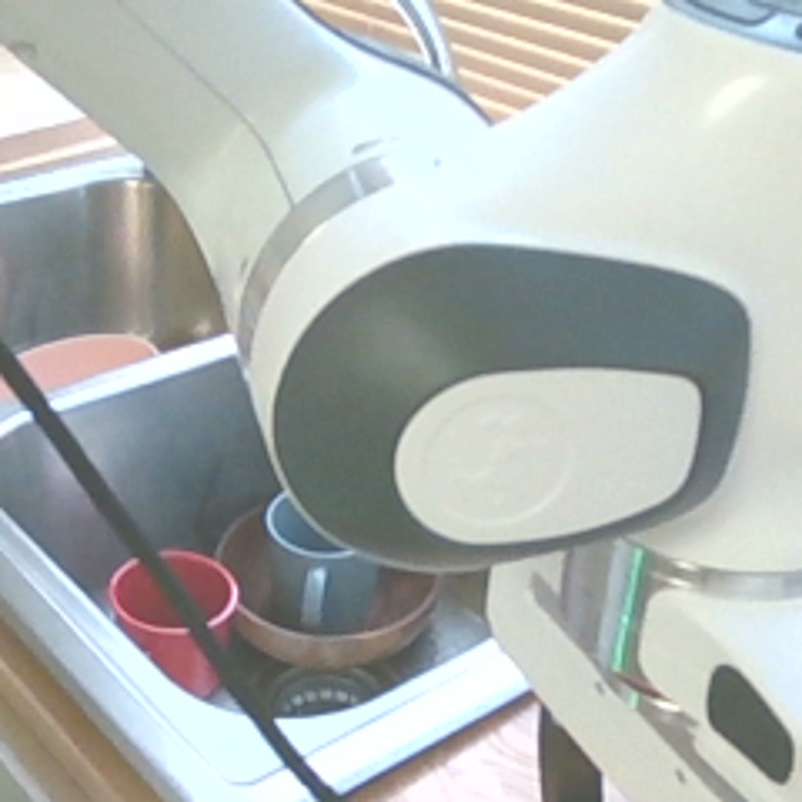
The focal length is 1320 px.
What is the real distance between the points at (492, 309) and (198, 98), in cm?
13.0
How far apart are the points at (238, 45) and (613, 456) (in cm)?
15.6
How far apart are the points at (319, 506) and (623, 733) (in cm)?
17.4
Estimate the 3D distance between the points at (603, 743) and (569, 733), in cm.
3.7
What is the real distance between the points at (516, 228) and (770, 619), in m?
0.13
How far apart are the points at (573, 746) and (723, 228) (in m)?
0.24
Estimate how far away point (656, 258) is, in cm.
28.7
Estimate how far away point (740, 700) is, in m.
0.34
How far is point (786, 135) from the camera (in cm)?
28.2
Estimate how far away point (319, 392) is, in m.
0.29
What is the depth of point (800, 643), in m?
0.34
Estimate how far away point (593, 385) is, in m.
0.28
